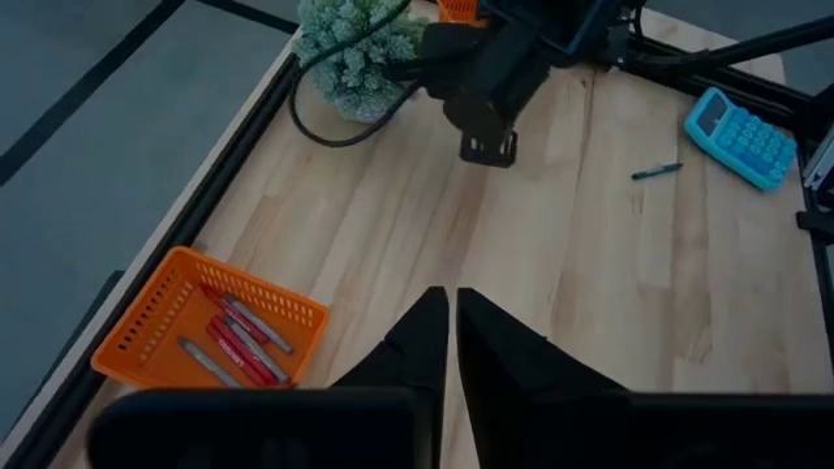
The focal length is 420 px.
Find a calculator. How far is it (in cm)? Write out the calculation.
Location: (731, 134)
Edge pixels: (694, 109), (788, 172)
Apparent span = √((788 - 694)² + (172 - 109)²) = 113 px
Real span ≈ 15.4 cm
Depth = focal length × real span / apparent span = 420 × 15.4 / 113 = 57.2 cm
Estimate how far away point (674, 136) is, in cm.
62.1
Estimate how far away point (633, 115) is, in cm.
62.7
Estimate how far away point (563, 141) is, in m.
0.579
